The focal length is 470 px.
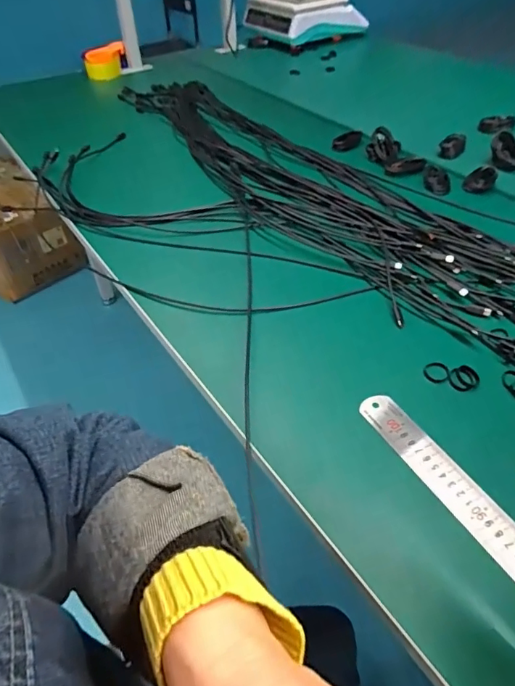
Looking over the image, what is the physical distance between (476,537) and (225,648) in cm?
29.3

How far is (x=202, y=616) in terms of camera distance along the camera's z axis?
0.168m

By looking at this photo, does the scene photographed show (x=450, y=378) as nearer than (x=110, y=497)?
No

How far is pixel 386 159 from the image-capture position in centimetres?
89.4

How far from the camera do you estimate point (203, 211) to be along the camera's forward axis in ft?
2.557

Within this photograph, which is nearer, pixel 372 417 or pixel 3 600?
pixel 3 600

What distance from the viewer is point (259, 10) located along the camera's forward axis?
5.354 feet

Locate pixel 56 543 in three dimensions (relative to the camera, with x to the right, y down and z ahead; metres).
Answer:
(-0.099, 0.099, 0.235)

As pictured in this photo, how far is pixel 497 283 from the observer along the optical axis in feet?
1.990

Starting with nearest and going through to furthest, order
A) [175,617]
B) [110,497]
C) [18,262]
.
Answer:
1. [175,617]
2. [110,497]
3. [18,262]

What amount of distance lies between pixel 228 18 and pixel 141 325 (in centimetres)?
110.9

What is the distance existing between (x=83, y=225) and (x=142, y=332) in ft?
3.989

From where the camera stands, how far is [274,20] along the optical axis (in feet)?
5.442

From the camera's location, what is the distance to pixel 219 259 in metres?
0.695

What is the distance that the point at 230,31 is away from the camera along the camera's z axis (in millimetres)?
1459

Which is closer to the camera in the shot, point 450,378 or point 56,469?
point 56,469

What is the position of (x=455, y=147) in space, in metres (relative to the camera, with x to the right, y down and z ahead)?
(0.386, -0.381, 0.924)

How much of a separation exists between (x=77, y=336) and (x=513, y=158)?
1.807 meters

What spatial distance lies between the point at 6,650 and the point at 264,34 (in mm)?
1957

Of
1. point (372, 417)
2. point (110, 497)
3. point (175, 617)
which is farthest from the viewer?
point (372, 417)

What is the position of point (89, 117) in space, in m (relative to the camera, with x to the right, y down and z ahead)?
(-0.498, -0.670, 1.408)

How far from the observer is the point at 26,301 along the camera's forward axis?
202.3 centimetres

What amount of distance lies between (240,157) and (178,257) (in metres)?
0.326
